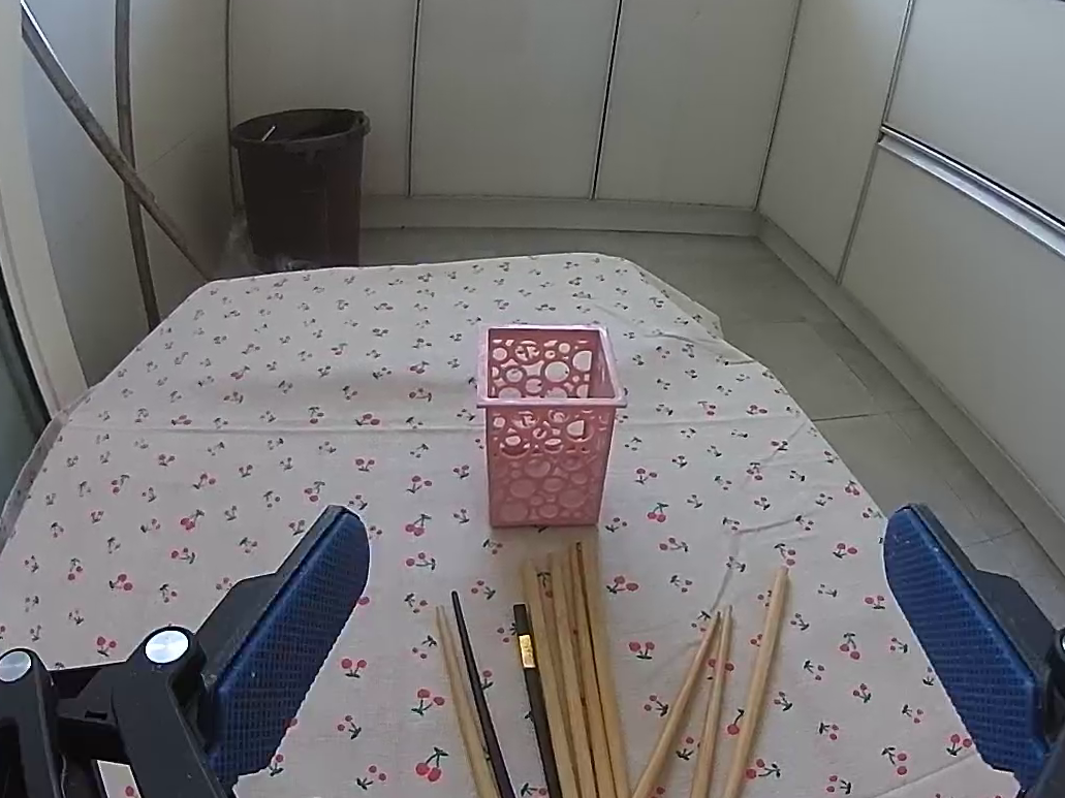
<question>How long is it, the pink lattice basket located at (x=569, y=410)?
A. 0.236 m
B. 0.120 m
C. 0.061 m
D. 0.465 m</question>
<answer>B.</answer>
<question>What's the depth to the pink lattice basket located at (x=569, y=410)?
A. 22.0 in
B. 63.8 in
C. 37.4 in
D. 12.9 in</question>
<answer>D.</answer>
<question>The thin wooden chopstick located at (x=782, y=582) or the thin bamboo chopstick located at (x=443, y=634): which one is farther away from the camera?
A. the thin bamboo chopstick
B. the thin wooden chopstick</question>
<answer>B.</answer>
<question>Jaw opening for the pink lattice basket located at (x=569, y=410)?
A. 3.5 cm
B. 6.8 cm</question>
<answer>B.</answer>
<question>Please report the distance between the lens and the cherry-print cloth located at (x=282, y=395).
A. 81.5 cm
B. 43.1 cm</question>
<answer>B.</answer>
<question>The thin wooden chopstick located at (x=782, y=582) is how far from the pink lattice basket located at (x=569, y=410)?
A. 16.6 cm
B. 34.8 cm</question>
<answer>A.</answer>
